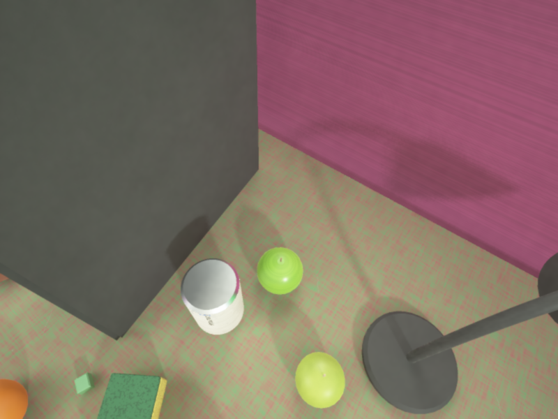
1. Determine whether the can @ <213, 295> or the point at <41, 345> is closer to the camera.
The can @ <213, 295>
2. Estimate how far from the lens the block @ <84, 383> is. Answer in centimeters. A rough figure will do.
Approximately 41 cm
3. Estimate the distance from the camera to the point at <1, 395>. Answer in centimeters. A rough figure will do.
Approximately 36 cm
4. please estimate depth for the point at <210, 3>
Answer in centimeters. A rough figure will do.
Approximately 33 cm
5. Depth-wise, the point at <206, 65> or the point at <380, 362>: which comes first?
The point at <206, 65>
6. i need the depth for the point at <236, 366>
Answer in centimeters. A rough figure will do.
Approximately 44 cm
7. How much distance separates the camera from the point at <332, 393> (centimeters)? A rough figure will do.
Approximately 38 cm
